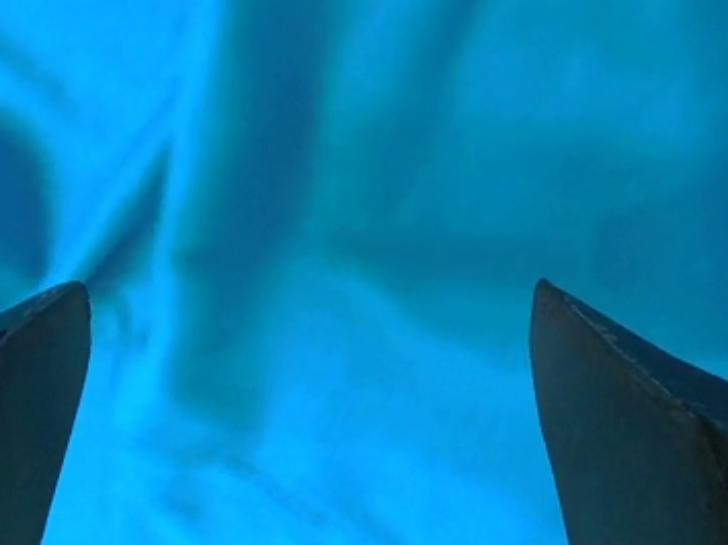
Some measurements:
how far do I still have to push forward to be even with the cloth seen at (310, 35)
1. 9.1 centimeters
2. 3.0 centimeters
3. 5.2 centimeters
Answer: 3
